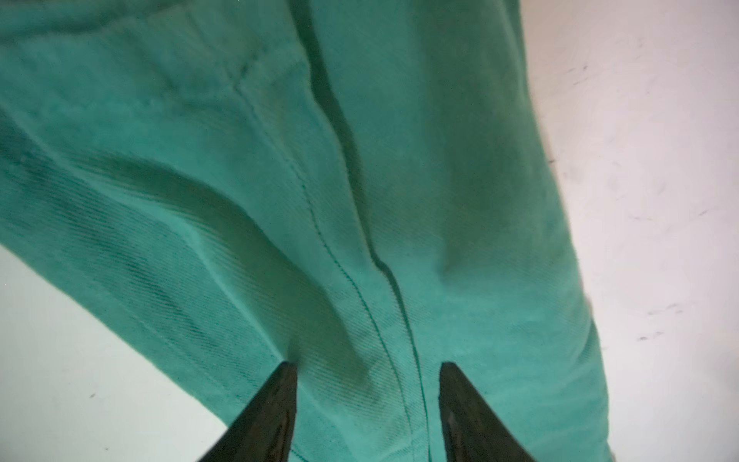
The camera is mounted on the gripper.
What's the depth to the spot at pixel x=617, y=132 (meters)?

Around 0.122 meters.

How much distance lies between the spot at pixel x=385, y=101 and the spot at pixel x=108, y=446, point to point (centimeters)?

It's about 20.7 centimeters.

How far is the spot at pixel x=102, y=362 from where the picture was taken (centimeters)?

Close to 11.4 centimeters.

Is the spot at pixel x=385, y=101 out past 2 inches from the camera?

Yep

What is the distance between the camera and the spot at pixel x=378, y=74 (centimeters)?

8.1 centimeters from the camera.

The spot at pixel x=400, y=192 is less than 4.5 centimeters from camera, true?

Nope

